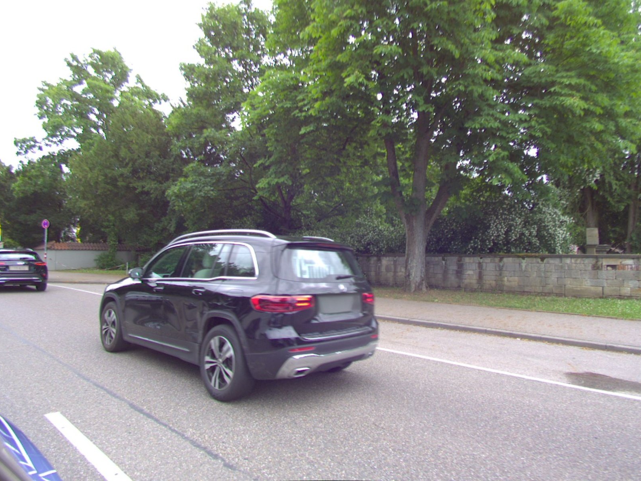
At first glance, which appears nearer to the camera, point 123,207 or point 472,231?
point 472,231

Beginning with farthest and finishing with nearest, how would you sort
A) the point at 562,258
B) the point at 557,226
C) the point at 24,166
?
the point at 24,166 > the point at 557,226 > the point at 562,258

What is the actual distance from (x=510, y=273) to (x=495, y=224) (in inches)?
66.1

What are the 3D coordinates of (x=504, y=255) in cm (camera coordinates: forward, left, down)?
(1345, -628, 51)

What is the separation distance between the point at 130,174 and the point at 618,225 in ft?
95.5

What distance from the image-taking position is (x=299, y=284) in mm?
4716

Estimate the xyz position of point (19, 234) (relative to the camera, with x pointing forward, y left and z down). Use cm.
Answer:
(3078, 2265, -44)

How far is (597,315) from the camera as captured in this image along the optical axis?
352 inches

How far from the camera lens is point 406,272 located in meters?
3.99

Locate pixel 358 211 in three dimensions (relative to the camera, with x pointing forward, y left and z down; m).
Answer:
(22.26, -2.13, -1.55)

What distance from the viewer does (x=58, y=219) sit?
3002cm

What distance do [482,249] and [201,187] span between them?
11.3 m

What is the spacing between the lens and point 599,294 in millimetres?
11635

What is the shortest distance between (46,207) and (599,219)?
37246 mm

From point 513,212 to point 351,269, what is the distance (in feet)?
40.4

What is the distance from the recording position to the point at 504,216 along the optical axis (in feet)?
44.3

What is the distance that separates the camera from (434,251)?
16176 mm

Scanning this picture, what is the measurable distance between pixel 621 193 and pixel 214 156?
22.3m

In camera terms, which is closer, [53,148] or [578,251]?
[578,251]

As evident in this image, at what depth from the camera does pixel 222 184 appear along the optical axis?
1711 cm

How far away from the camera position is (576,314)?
9.16m

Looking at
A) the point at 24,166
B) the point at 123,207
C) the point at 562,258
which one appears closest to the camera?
the point at 562,258
